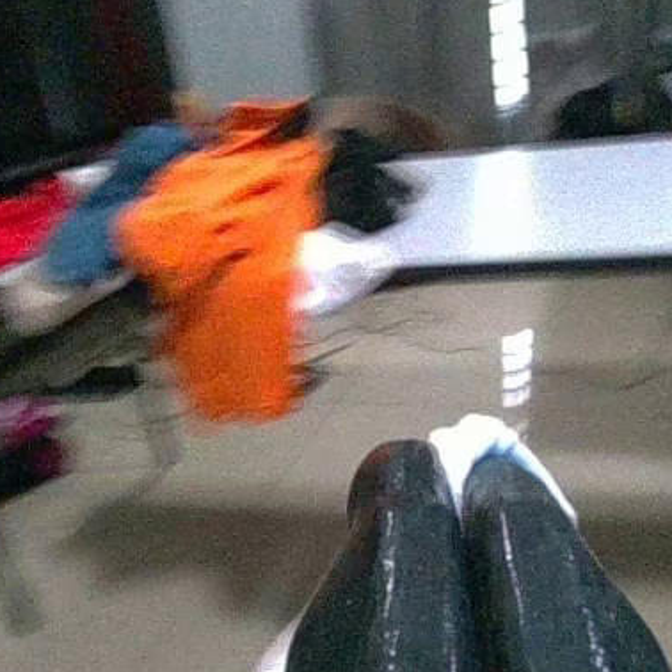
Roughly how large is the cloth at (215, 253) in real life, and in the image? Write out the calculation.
Actual size ≈ 40.2 cm
Edges: (201, 412), (228, 115)
Size in the image = sqrt((228 - 201)^2 + (412 - 115)^2) = 298 px
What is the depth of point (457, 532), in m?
0.08
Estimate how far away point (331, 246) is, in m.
0.83
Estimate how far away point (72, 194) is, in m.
1.09
